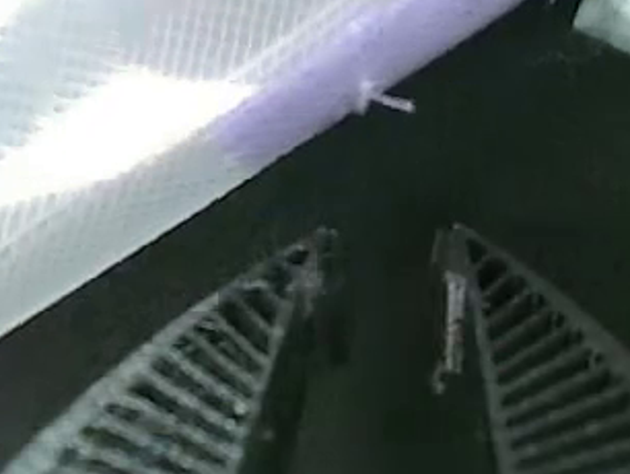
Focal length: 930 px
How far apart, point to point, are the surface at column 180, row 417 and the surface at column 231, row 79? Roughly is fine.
About 6 centimetres
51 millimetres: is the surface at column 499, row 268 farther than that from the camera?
Yes
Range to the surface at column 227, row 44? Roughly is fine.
About 15 centimetres
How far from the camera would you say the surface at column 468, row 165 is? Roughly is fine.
About 15 centimetres
